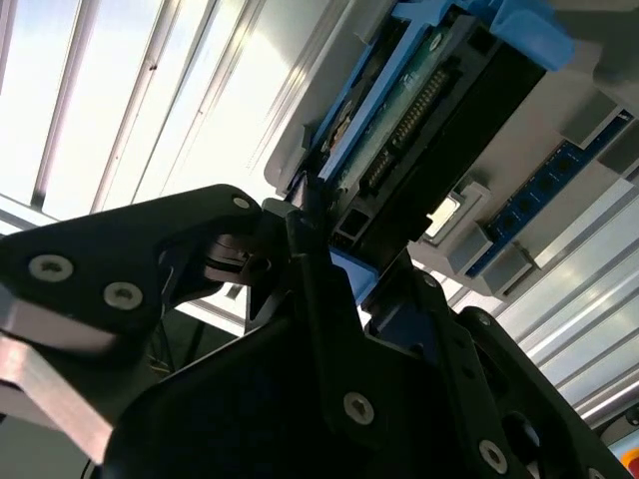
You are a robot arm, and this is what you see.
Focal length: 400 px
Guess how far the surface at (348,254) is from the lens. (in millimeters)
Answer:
131 millimeters
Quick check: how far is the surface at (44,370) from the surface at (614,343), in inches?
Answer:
17.1 inches
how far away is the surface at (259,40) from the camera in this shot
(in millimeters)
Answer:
230 millimeters
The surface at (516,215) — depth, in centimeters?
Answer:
26.2 centimeters
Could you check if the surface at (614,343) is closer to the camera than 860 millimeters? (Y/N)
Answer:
Y
